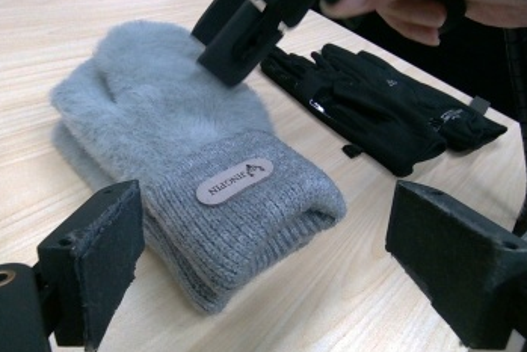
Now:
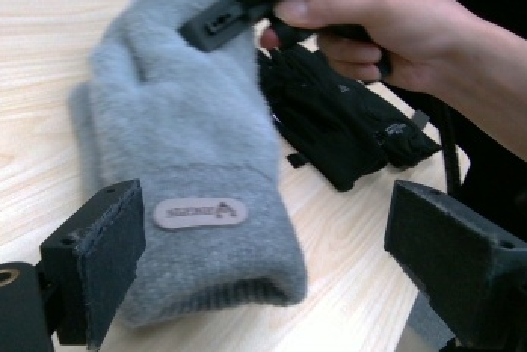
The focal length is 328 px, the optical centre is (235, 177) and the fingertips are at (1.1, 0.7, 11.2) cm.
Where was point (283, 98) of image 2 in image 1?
[332, 97]
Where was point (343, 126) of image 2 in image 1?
[395, 116]
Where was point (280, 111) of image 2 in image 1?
[330, 108]
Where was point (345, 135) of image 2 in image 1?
[397, 124]
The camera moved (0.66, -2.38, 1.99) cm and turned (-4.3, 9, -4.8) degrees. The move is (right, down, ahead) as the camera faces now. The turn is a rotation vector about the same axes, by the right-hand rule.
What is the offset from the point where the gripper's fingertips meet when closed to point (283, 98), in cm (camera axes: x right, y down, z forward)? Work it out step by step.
In image 1: (332, 97)
Lens distortion: small
Without the rotation = (332, 97) rotated by (4.3, -9, 4.8) degrees = (287, 80)
Parallax in y = 80 - 98 = -18 px
Pixels from centre = 80 - 177 = -97 px
Depth = (focal length · move down - pixels from centre · move ahead) / parallax = (328 · (-2.38) - (-97) · 1.99) / (-18) = (-780.64 - (-193.03)) / (-18) = -587.61 / (-18) = 32.6 cm
Right of the camera = (x - centre x) · depth / focal length = (283 - 235) · 32.6 / 328 = 4.8 cm
Down from the camera = (y - centre y) · depth / focal length = (98 - 177) · 32.6 / 328 = -7.9 cm
Offset = (right, down, depth) - fingertips = (4.8, -7.9, 32.6) - (1.1, 0.7, 11.2) = (3.7, -8.6, 21.4) cm
Would closing now pinch that exact spot? no
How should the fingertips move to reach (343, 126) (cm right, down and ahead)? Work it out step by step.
In image 1: (395, 116)
Lens distortion: small
Without the rotation = (395, 116) rotated by (4.3, -9, 4.8) degrees = (342, 106)
Parallax in y = 106 - 126 = -20 px
Pixels from centre = 106 - 177 = -71 px
Depth = (focal length · move down - pixels from centre · move ahead) / parallax = (328 · (-2.38) - (-71) · 1.99) / (-20) = (-780.64 - (-141.29)) / (-20) = -639.35 / (-20) = 32.0 cm
Right of the camera = (x - centre x) · depth / focal length = (343 - 235) · 32.0 / 328 = 10.5 cm
Down from the camera = (y - centre y) · depth / focal length = (126 - 177) · 32.0 / 328 = -5.0 cm
Offset = (right, down, depth) - fingertips = (10.5, -5.0, 32.0) - (1.1, 0.7, 11.2) = (9.4, -5.7, 20.8) cm
Would closing now pinch that exact spot? no
